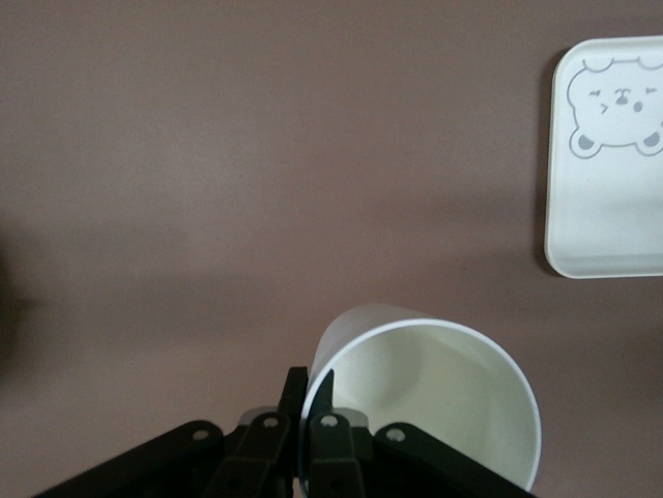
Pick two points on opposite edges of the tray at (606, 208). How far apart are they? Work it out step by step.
Actual size ~ 22.2 cm
Edge pixels: (603, 38), (603, 277)
Apparent size = 277 - 38 = 239 px
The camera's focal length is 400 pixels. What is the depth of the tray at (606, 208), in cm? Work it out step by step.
Depth = focal length * actual size / apparent size = 400 * 22.2 / 239 = 37.2 cm
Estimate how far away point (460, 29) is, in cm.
37.0
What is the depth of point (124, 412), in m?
0.444
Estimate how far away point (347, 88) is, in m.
0.381
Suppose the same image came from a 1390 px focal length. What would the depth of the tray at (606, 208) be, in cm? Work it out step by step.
Depth = focal length * actual size / apparent size = 1390 * 22.2 / 239 = 129.1 cm
